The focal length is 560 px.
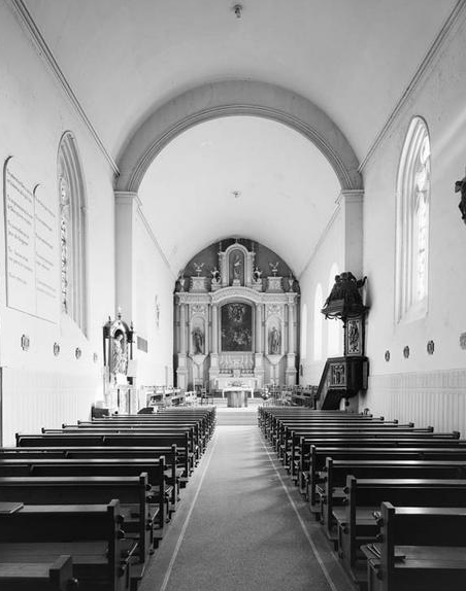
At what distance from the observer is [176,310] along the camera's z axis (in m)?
26.4

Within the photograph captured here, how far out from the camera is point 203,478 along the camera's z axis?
7.52 meters

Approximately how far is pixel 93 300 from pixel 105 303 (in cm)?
118

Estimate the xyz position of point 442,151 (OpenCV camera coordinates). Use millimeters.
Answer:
(3124, -2142, 8355)

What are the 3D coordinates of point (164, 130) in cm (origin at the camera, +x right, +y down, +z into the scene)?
(-167, -403, 1362)

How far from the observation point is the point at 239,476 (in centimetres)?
766

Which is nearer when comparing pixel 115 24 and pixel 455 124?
pixel 455 124

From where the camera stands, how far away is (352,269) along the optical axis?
13803 mm

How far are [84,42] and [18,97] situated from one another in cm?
236

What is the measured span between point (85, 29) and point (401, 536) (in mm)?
8891

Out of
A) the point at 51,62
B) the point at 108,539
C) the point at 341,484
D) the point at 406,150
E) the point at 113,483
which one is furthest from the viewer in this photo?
the point at 406,150

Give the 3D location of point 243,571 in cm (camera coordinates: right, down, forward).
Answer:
(8, 196, 398)

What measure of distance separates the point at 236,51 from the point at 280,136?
11.3 feet

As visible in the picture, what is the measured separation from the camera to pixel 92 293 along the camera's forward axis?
37.1 ft

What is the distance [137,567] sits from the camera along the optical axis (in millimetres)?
3655

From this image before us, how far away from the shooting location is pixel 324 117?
45.2 ft

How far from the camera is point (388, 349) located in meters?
11.1

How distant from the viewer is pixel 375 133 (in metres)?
12.1

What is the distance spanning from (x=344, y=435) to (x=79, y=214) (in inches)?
272

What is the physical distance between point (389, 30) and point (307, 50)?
2.43 m

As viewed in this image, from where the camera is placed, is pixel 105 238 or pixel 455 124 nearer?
pixel 455 124

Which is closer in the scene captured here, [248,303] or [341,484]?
[341,484]

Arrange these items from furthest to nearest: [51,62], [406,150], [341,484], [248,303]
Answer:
[248,303] > [406,150] > [51,62] > [341,484]
